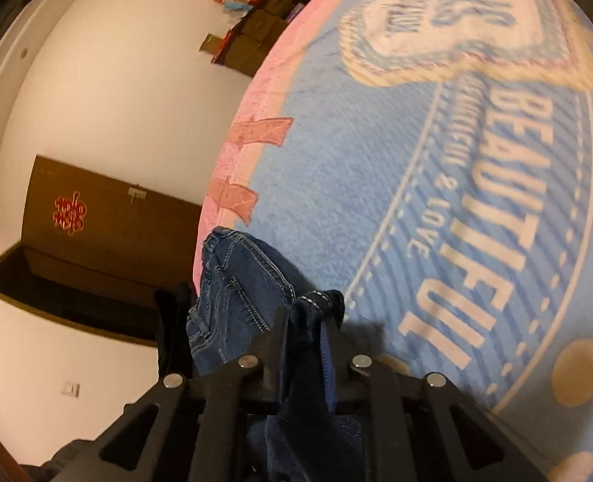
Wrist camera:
Q: Can you measure point (x=127, y=215) to point (x=232, y=224), in cm?
A: It comes to 184.4 centimeters.
Q: distance from camera to the blue bedspread at pixel (x=378, y=174), in cm?
A: Estimated at 15.8 centimeters.
Q: Roughly how far is the blanket at pixel (x=438, y=182) from the blue bedspread at pixel (x=378, y=174) in the actual scene, in cm?
A: 4.7 centimeters
Q: Let me know the depth of point (x=267, y=163). Give it in cm.
A: Around 30.8 centimeters.
